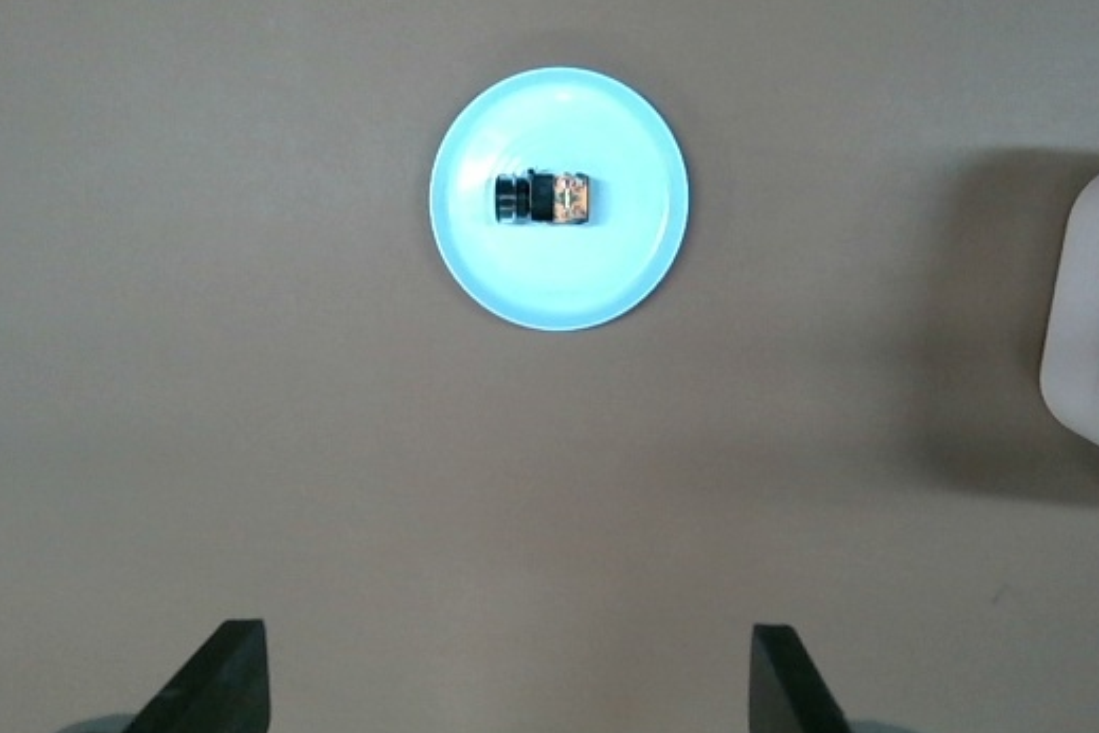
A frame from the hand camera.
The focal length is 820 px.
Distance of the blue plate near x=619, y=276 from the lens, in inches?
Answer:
23.8 in.
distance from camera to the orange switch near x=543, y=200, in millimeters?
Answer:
577 mm.
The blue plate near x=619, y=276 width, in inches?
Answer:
7.4 in.
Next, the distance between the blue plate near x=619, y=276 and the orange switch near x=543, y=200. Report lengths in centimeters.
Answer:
8.0 cm.
